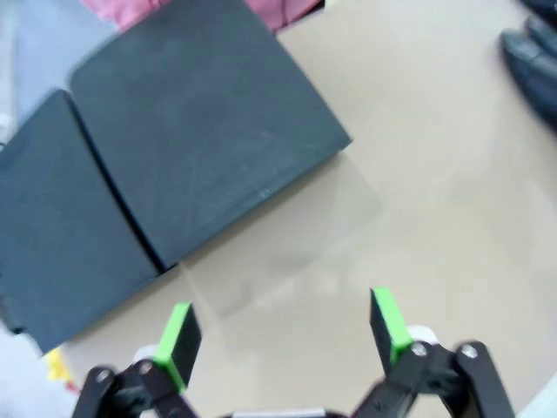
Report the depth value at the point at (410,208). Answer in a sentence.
That's 12.8 inches.

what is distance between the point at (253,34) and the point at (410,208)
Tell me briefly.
About 9.7 inches, straight-line.

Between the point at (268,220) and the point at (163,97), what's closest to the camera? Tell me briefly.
The point at (163,97).

